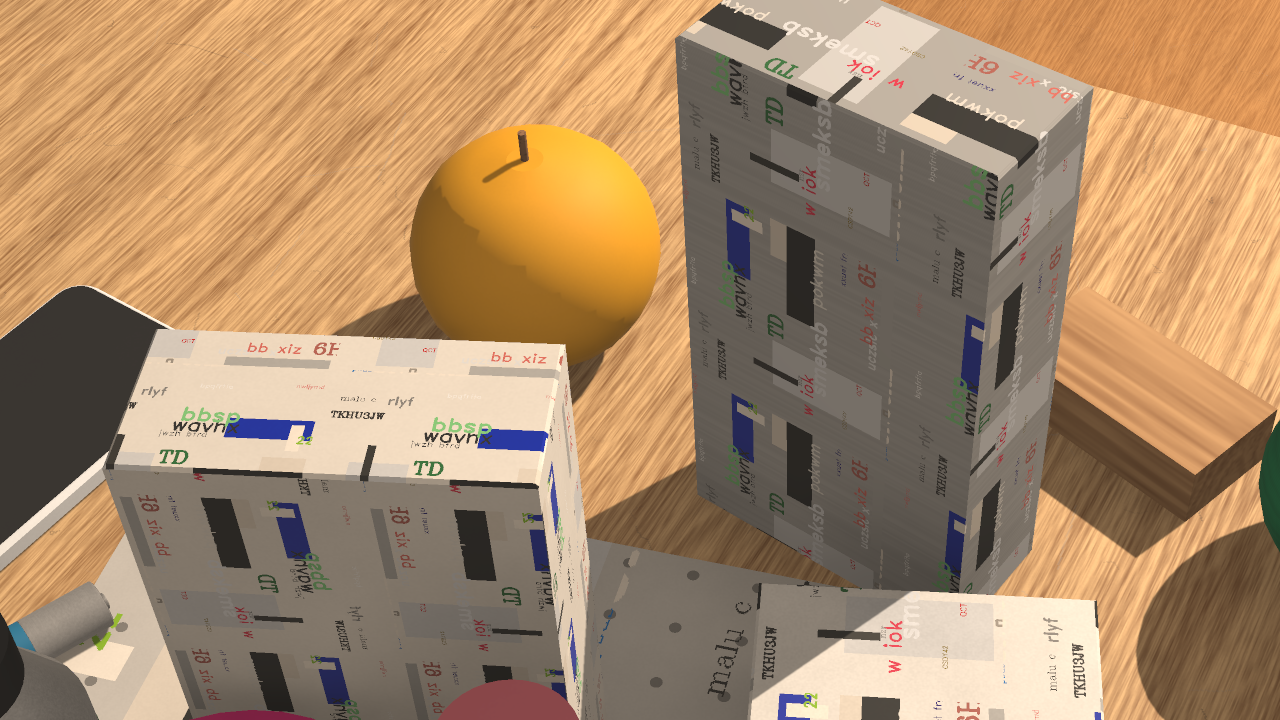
Query: What is the distance between the camera and the battery at [64, 622]? [mm]
Result: Approximately 566 millimeters
Query: What's the distance to the block at [1152, 407] from the camera position? [mm]
Result: Approximately 591 millimeters
Query: distance from camera to the point at [13, 20]? [mm]
Result: Approximately 794 millimeters
Query: I'd like the distance from the camera to the point at [861, 426]. [mm]
Result: Approximately 529 millimeters
Query: In this picture, how far from the camera is the box at [875, 283]? [mm]
Result: Approximately 490 millimeters
